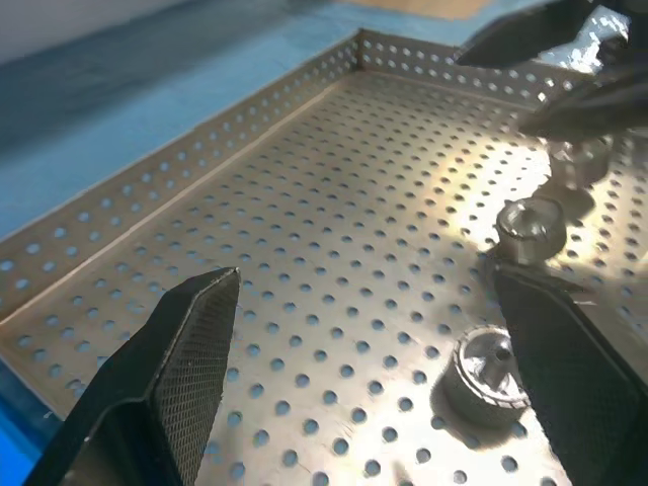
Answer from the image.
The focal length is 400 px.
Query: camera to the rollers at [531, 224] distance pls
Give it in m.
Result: 0.219 metres
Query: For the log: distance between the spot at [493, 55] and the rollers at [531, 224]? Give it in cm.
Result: 9.5 centimetres
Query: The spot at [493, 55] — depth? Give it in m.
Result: 0.217 metres
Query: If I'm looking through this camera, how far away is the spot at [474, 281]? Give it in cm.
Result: 22.0 centimetres
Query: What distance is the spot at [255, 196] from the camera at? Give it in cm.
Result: 28.1 centimetres
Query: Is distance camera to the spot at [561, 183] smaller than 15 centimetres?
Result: no
